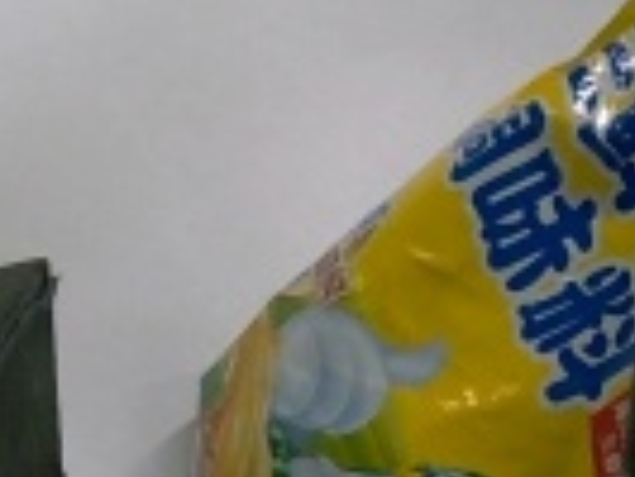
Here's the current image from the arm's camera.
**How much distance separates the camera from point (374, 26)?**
About 38.7 cm

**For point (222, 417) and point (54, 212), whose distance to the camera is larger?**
Point (54, 212)

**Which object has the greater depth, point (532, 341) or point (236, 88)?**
Point (236, 88)

